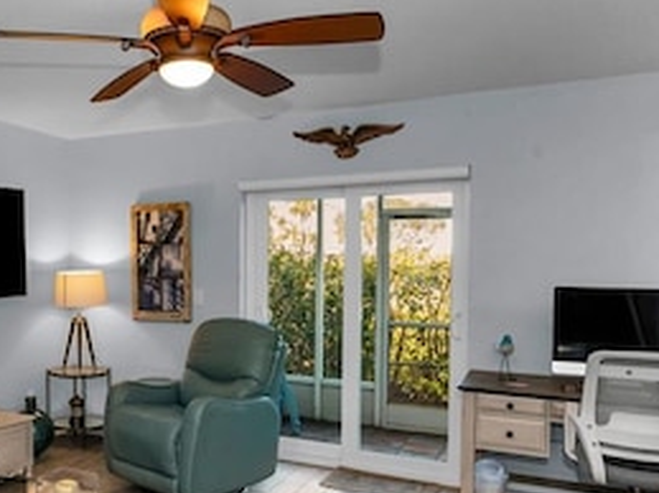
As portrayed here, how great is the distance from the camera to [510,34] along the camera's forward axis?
3.81 metres

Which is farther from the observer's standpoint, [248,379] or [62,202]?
[62,202]

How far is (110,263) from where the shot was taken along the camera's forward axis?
18.7 ft

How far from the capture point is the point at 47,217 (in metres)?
5.51

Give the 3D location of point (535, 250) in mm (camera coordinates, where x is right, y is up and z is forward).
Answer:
(1130, -53, 4730)

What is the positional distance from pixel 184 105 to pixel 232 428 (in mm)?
2094

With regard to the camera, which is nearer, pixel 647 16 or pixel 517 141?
pixel 647 16

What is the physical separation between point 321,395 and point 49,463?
197 centimetres

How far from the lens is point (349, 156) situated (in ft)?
16.6

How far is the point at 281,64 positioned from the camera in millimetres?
3977

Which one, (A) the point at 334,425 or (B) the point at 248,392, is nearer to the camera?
(B) the point at 248,392

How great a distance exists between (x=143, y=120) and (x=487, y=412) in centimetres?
297

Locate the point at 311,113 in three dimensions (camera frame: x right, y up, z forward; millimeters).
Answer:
(-157, 861, 5184)

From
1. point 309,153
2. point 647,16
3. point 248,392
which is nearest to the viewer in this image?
point 647,16

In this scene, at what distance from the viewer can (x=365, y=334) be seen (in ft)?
16.9

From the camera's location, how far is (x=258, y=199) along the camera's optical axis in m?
5.42

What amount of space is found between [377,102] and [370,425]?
211 cm

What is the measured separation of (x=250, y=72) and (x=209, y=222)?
2560mm

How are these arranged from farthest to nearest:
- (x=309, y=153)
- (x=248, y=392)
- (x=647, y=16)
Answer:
1. (x=309, y=153)
2. (x=248, y=392)
3. (x=647, y=16)

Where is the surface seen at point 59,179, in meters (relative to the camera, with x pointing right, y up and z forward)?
(-2.12, 0.55, 5.69)

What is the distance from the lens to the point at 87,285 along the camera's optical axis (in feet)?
17.5

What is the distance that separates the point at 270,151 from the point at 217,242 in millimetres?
737

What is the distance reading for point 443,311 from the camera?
4987mm
